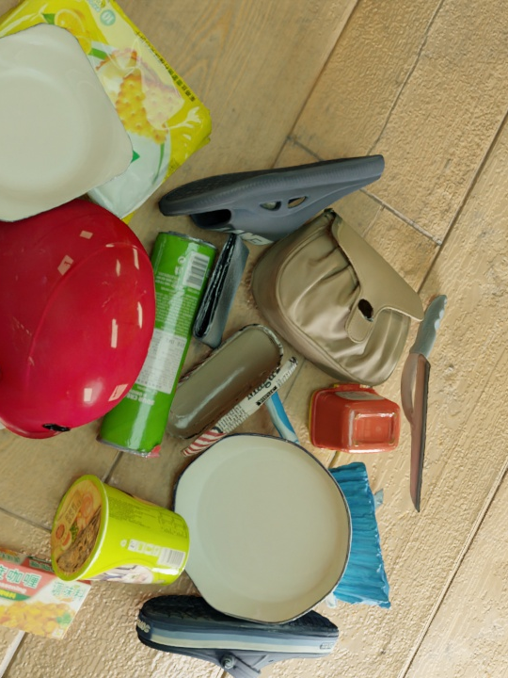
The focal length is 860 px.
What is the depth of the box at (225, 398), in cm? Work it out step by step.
Edges: (169, 433), (280, 339)
Actual span across the view ≈ 15.8 cm
Span in pixels = sqrt((280 - 169)^2 + (433 - 339)^2) = 145 px
Distance = focal length * actual span / span in pixels = 860 * 15.8 / 145 = 93.7 cm
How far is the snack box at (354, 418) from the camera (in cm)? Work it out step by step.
Edges: (309, 418), (400, 418)
Actual span across the view ≈ 10.7 cm
Span in pixels = 400 - 309 = 91 px
Distance = focal length * actual span / span in pixels = 860 * 10.7 / 91 = 101.1 cm
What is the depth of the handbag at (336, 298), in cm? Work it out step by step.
Edges: (265, 249), (391, 375)
Actual span across the view ≈ 20.3 cm
Span in pixels = sqrt((391 - 265)^2 + (375 - 249)^2) = 178 px
Distance = focal length * actual span / span in pixels = 860 * 20.3 / 178 = 98.1 cm
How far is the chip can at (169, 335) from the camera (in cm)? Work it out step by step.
Edges: (188, 236), (125, 452)
Actual span across the view ≈ 24.1 cm
Span in pixels = sqrt((188 - 125)^2 + (452 - 236)^2) = 225 px
Distance = focal length * actual span / span in pixels = 860 * 24.1 / 225 = 92.1 cm
